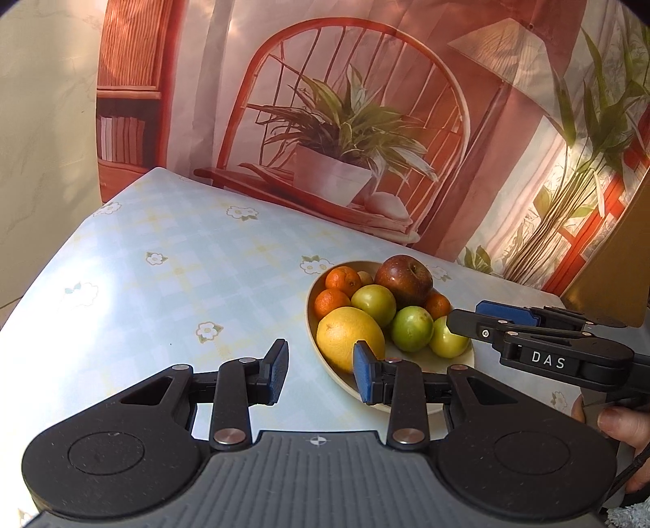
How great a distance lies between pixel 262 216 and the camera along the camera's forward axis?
414 mm

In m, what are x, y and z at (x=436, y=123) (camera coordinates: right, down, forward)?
(0.195, -0.250, 0.429)

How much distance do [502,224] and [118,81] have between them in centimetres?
81.9

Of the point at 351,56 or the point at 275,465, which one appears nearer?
the point at 275,465

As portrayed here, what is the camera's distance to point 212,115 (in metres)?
0.455

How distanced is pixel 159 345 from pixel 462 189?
538mm

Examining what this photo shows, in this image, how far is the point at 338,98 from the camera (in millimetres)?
421

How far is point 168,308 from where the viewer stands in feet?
0.856

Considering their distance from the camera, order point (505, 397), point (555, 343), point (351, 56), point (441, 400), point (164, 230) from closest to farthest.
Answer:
point (505, 397)
point (441, 400)
point (555, 343)
point (164, 230)
point (351, 56)

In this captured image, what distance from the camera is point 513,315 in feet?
0.705

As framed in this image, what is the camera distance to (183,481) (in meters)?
0.042

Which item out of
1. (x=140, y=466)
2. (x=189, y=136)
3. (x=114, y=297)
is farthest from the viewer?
(x=189, y=136)

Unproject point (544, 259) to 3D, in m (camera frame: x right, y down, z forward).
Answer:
(0.541, -0.038, 0.577)

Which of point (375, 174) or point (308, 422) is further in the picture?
point (375, 174)

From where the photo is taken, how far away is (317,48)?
36.7cm

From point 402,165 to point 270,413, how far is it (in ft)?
1.431

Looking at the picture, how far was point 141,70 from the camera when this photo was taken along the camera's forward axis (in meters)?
0.380

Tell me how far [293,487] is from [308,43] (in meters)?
0.502

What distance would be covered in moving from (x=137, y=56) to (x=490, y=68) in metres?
0.599

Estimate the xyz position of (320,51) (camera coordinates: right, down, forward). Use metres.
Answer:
(0.004, -0.340, 0.370)

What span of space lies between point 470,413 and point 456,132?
500mm

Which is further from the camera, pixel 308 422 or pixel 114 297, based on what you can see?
pixel 114 297

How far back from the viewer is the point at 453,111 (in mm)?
410
